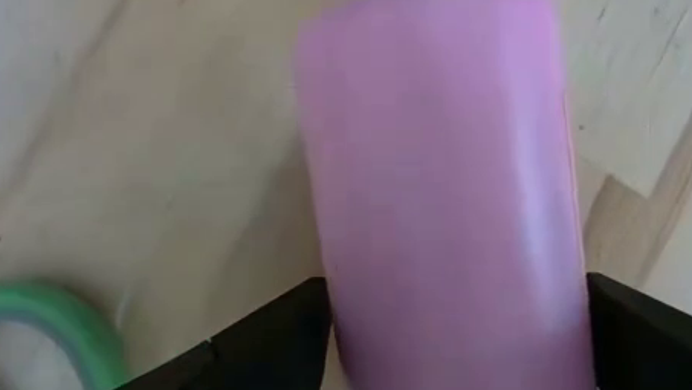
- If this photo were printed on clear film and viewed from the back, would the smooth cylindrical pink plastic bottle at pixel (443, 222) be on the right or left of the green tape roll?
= left
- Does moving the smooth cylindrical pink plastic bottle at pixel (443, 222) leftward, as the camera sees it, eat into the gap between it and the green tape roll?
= yes
